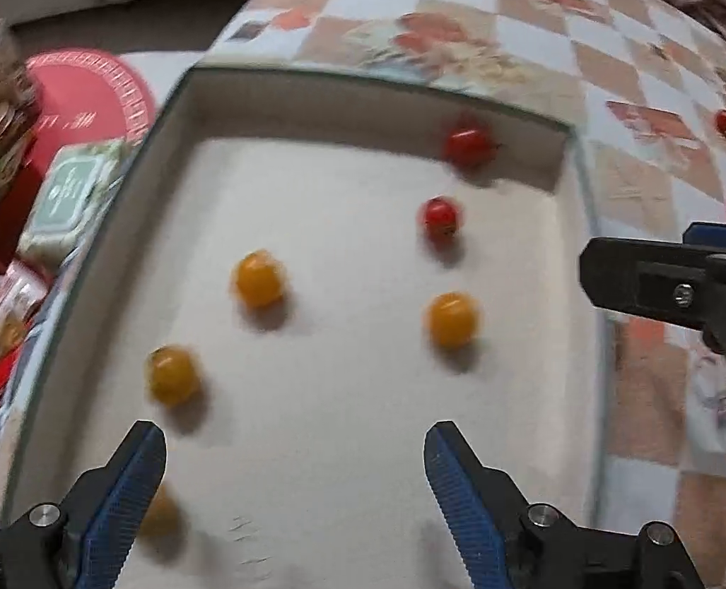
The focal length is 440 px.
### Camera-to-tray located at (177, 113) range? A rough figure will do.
199 mm

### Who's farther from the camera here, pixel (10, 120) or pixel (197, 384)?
Pixel (10, 120)

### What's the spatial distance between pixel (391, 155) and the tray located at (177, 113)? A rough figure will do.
114 mm

